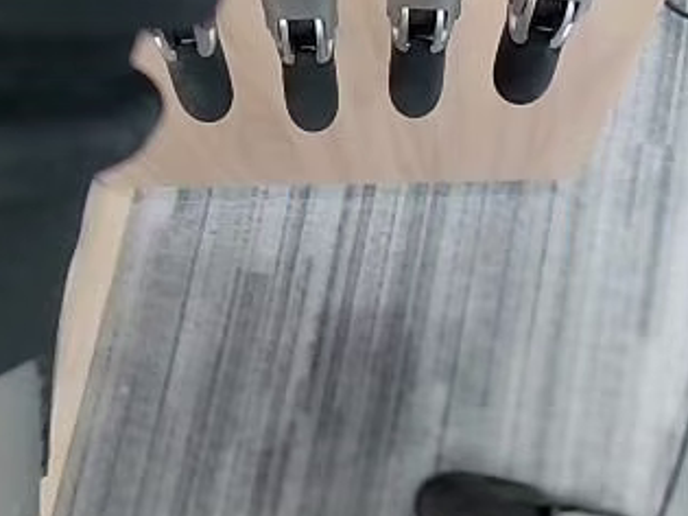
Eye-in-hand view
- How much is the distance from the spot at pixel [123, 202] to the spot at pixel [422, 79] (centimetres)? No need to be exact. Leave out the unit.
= 51
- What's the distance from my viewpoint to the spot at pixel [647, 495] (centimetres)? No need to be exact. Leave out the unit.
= 59
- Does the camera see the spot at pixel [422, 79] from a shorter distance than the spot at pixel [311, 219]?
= yes
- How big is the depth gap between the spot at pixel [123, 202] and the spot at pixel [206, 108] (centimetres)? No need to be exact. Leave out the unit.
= 46
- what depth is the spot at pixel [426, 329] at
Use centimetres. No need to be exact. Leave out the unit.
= 62
